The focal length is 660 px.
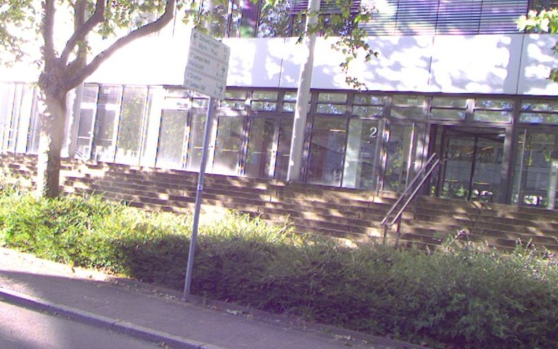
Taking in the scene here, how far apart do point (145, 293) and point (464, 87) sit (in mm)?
14279

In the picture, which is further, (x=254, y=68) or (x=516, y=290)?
(x=254, y=68)

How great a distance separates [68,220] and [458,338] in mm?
6450

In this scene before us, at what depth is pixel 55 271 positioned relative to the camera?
33.0ft

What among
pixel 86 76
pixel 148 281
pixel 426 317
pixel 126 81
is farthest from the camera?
pixel 126 81

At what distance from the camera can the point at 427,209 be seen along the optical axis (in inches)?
646

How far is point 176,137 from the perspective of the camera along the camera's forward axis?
2631cm

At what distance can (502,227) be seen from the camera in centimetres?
1528

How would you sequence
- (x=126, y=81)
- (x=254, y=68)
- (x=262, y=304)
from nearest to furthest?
(x=262, y=304), (x=254, y=68), (x=126, y=81)

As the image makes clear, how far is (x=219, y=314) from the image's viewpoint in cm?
866

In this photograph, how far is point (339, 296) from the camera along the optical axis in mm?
8606

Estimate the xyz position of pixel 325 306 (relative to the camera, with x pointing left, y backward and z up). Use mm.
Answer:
(-572, -8628, -1633)

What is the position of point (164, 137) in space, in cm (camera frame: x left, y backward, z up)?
(454, -2586, 139)

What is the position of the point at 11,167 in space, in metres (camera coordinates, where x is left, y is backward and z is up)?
(9.02, -21.50, 0.25)

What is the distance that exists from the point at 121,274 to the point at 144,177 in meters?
9.72

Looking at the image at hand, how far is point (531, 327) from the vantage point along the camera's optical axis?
7.73 metres

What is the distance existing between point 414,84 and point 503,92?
2560 mm

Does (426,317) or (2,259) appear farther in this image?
(2,259)

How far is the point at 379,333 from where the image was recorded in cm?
833

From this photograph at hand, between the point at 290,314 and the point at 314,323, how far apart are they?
390 mm

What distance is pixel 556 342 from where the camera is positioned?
7526 millimetres

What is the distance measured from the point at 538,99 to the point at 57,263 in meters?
15.1

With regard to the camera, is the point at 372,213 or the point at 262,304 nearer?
the point at 262,304
